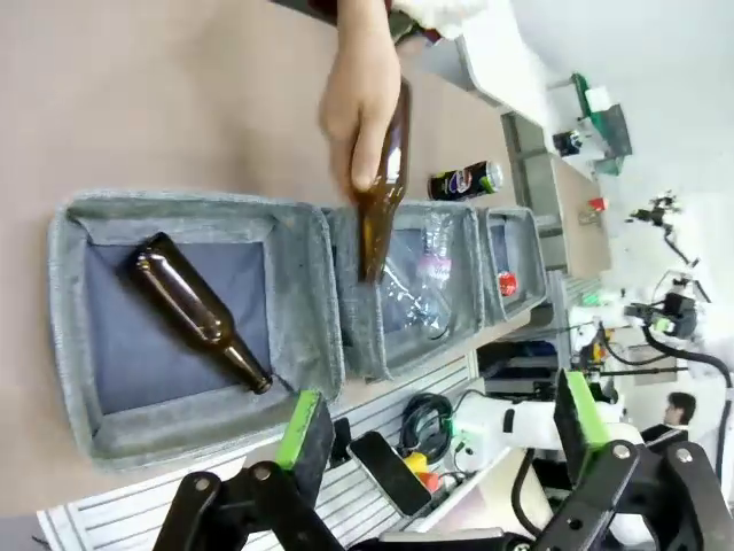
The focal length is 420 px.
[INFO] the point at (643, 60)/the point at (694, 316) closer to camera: point at (694, 316)
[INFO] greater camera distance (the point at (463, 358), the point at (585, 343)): point at (585, 343)
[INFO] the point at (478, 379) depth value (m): 1.086
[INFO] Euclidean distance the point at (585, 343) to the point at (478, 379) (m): 1.026
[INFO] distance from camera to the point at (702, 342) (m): 0.663
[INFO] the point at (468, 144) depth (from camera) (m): 0.917
